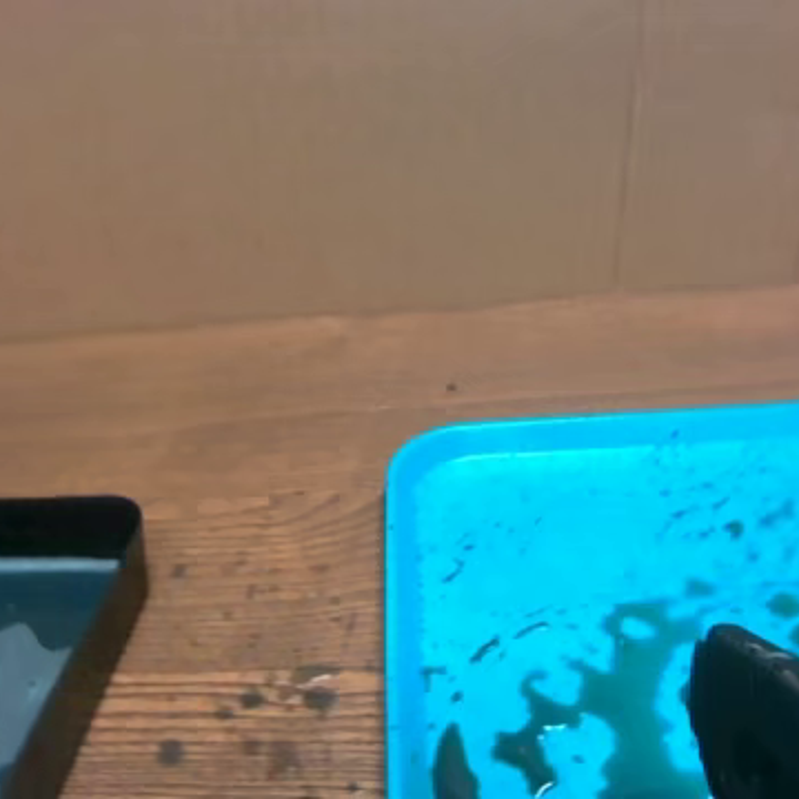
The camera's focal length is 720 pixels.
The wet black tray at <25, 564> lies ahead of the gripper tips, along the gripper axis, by 224 mm.
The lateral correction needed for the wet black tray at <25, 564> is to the left.
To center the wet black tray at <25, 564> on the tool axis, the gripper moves 163 mm left and 166 mm down.
